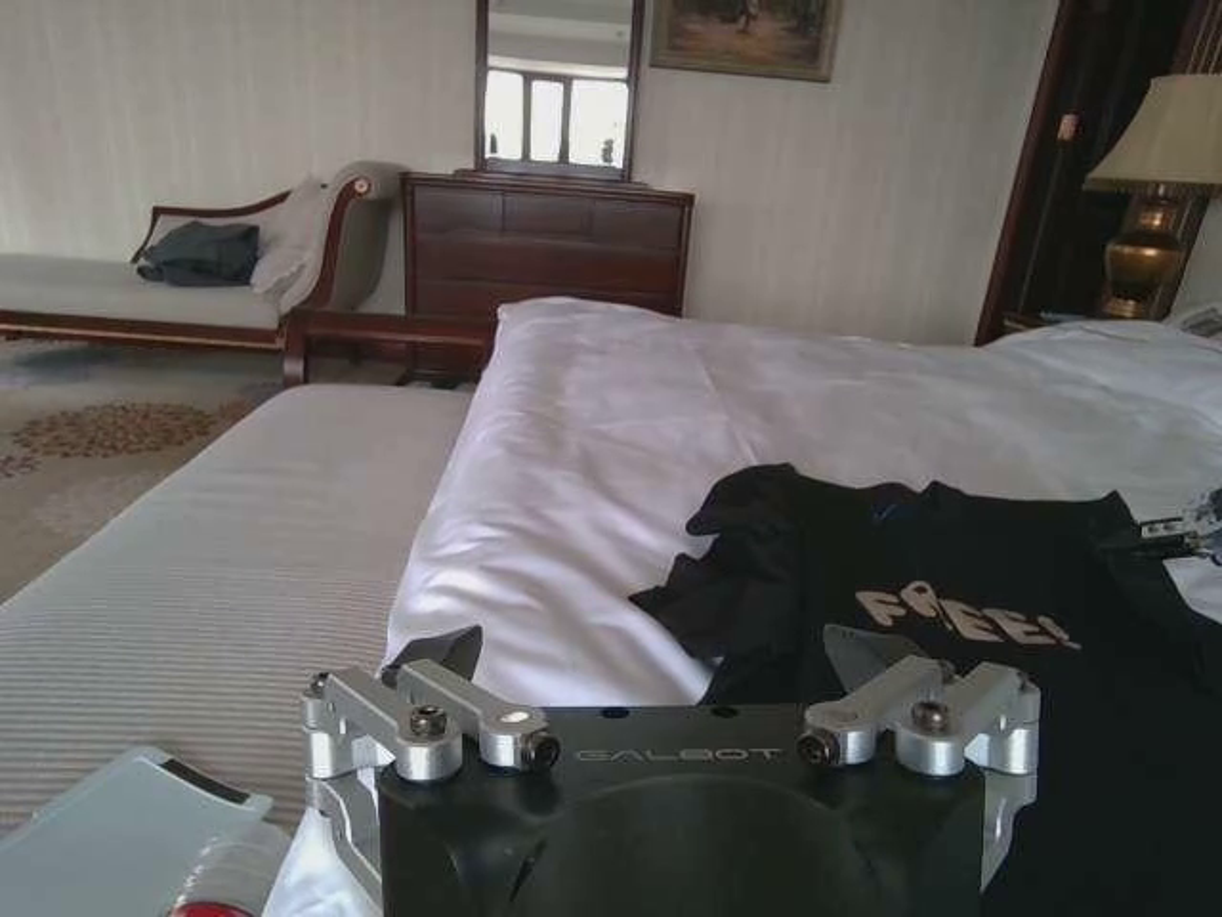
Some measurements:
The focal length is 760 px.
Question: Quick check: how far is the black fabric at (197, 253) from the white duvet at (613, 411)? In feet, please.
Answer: around 8.7 ft

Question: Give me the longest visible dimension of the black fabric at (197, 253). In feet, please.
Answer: around 1.4 ft

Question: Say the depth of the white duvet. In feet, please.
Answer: around 3.3 ft

